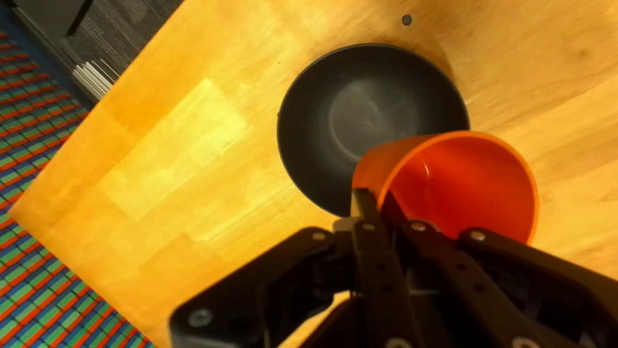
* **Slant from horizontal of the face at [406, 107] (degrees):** 1
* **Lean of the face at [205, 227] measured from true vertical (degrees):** 90
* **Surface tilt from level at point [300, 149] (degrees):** 62
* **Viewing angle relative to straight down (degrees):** 31
